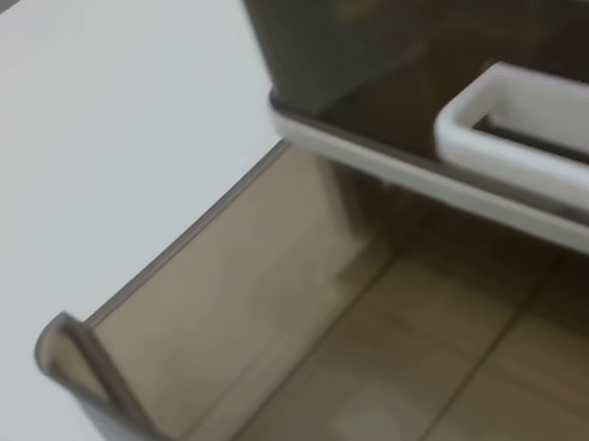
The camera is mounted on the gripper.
Q: What's the camera depth reading for the surface at (229, 391)?
A. 26 centimetres
B. 10 centimetres
C. 40 centimetres
D. 16 centimetres
A: C.
Q: So how far away from us is the surface at (147, 223) in this picture?
A. 76 centimetres
B. 50 centimetres
A: B.
Q: Which one is deeper in the image, the surface at (113, 78) or the surface at (296, 385)?
A. the surface at (296, 385)
B. the surface at (113, 78)
A: B.
Q: Judge whether the surface at (290, 429) lies more than 20 centimetres away from the camera.
A. Yes
B. No
A: A.
